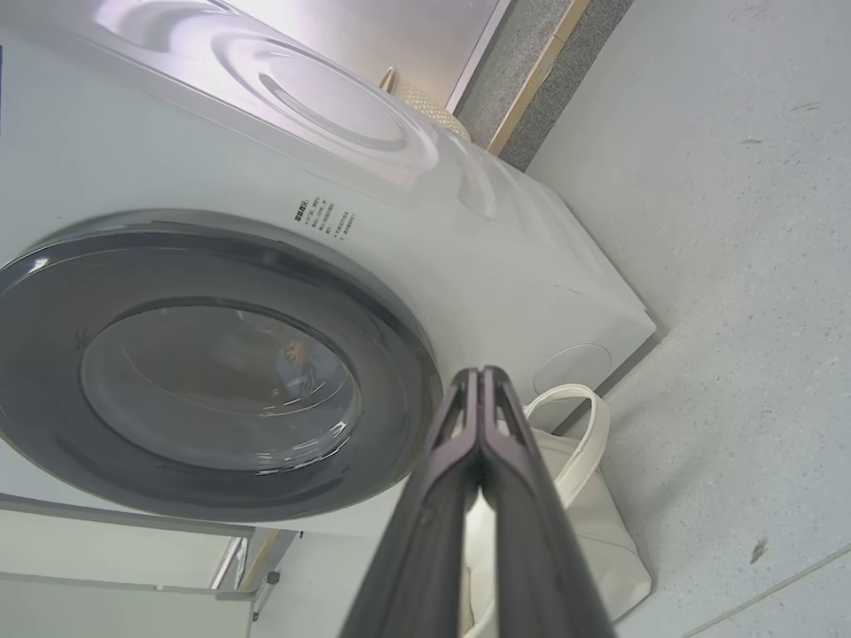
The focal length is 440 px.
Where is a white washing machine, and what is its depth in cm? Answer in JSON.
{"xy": [229, 255], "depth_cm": 35.1}
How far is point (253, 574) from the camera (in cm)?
193.2
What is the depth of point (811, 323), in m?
0.440
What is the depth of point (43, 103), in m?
0.287
